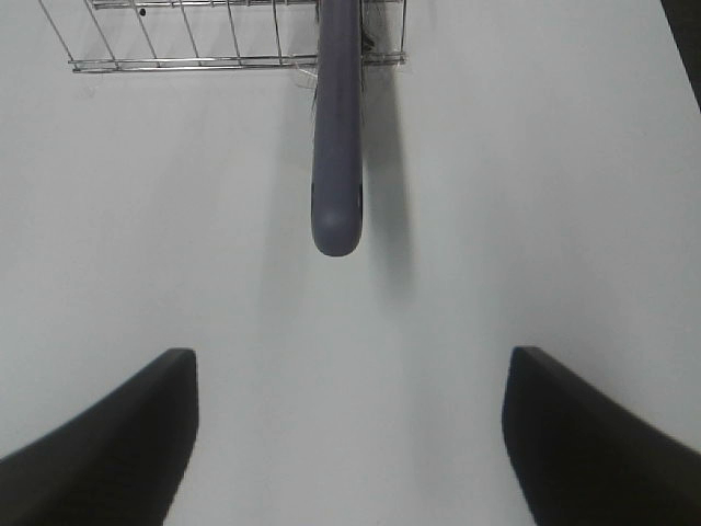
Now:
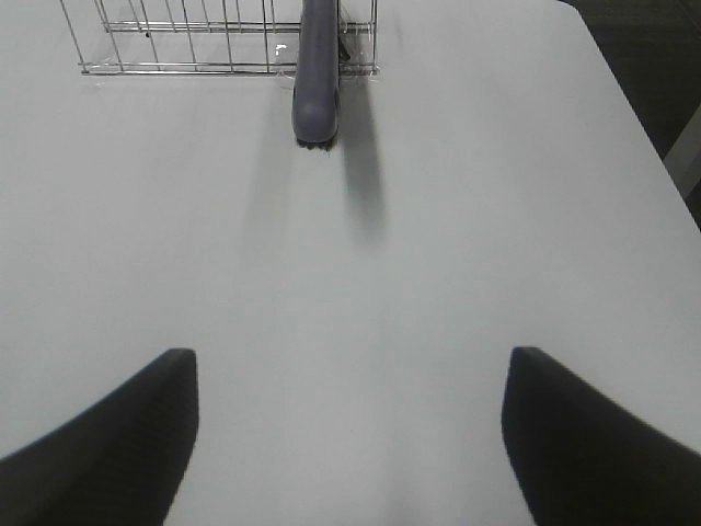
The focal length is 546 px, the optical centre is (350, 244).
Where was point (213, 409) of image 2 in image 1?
[240, 505]
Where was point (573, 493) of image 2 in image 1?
on the gripper
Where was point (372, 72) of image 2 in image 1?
[400, 62]
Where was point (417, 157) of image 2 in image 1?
[450, 183]
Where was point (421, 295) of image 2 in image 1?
[451, 367]
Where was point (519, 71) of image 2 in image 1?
[569, 57]
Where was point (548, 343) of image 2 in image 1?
hidden
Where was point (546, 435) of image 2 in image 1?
on the gripper
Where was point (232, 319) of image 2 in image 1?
[255, 398]
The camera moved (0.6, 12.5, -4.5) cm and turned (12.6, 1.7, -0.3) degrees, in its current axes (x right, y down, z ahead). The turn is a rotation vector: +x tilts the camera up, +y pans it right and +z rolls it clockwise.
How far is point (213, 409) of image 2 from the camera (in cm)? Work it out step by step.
Match in image 1: (240, 505)
Lens distortion: small
Without the rotation = (240, 505) rotated by (-12.6, -1.7, 0.3) degrees = (203, 675)
Shift in y = 675 - 409 = 266 px
Pixels from centre = 675 - 244 = 431 px
Depth = (focal length * move down - pixels from centre * move ahead) / shift = (546 * 12.5 - 431 * (-4.5)) / 266 = (6825 - (-1939.5)) / 266 = 8764.5 / 266 = 32.9 cm
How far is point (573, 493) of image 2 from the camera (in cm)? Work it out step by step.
Match in image 1: it moves with the camera, so can't triangulate
Depth by eye ≈ 9.1 cm
